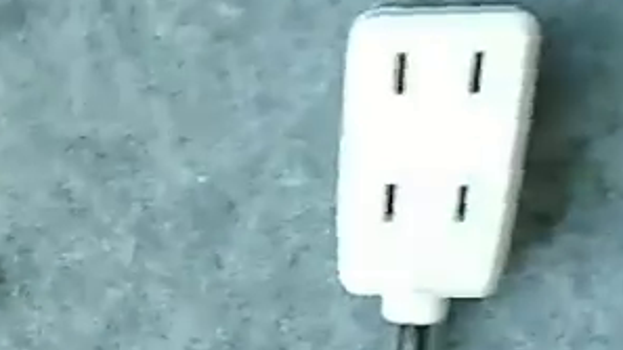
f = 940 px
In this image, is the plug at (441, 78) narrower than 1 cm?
Nope.
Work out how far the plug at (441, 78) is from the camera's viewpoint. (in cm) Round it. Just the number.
15
